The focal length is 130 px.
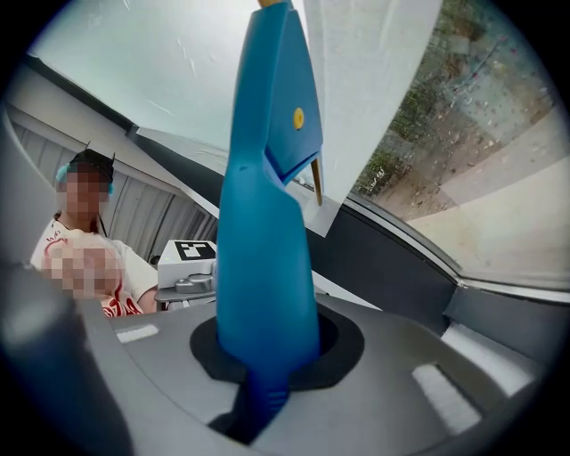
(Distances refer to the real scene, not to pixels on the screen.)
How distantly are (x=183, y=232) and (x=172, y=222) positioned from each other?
346 mm

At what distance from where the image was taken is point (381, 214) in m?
0.193

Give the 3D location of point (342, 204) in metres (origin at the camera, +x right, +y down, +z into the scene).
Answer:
(0.095, -0.031, 0.206)

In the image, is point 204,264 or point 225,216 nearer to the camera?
point 225,216

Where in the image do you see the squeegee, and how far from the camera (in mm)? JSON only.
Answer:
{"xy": [265, 232], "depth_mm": 55}

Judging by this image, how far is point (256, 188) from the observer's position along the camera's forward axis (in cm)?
5.9

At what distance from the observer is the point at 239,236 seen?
5.5 cm

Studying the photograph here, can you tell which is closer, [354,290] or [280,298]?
[280,298]

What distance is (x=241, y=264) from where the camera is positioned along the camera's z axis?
53 mm

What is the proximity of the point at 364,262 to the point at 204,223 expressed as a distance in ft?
8.163

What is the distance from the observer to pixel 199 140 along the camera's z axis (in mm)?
295

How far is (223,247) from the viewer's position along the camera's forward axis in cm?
5.6

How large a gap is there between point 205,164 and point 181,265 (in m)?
0.253

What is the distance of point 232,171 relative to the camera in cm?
6.2

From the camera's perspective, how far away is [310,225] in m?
0.212

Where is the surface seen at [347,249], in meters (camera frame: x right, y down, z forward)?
(0.103, 0.043, 0.203)

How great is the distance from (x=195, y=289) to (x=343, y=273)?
0.216 m

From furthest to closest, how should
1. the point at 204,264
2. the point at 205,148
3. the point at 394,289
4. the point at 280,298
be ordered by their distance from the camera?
1. the point at 205,148
2. the point at 394,289
3. the point at 204,264
4. the point at 280,298
